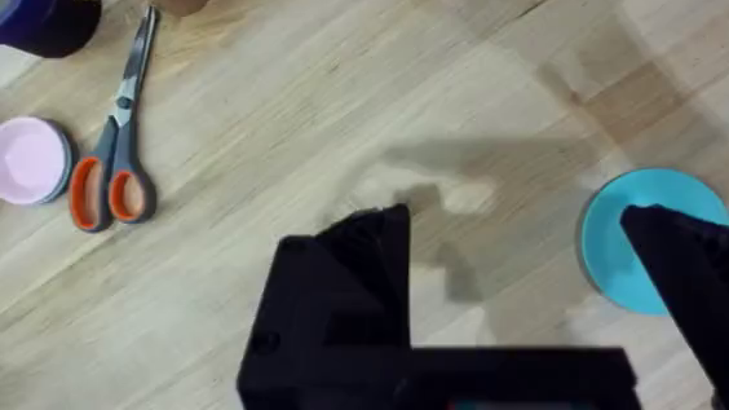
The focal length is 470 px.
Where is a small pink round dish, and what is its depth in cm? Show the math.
Location: (35, 151)
Opposite edges: (36, 118), (36, 203)
Size in the image = 203 - 118 = 85 px
Actual size ≈ 7.8 cm
Distance from the camera = focal length * actual size / size in the image = 470 * 7.8 / 85 = 43.1 cm
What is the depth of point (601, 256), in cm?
37.6
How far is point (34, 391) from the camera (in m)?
0.433
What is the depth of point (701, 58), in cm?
37.9
